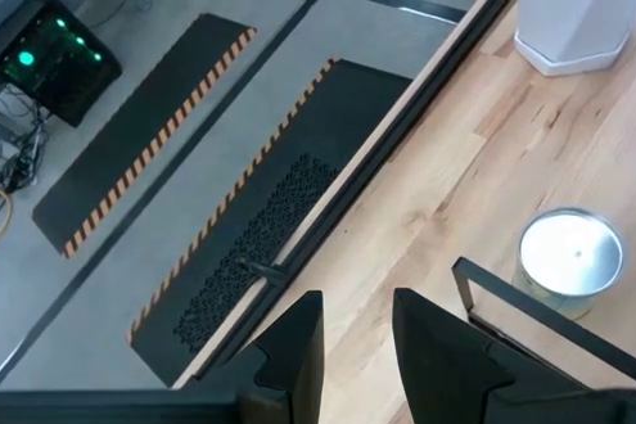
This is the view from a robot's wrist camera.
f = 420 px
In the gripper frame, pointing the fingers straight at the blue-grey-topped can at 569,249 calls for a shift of 0.171 m to the right and 0.057 m down.
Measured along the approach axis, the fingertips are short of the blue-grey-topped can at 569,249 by 0.183 m.
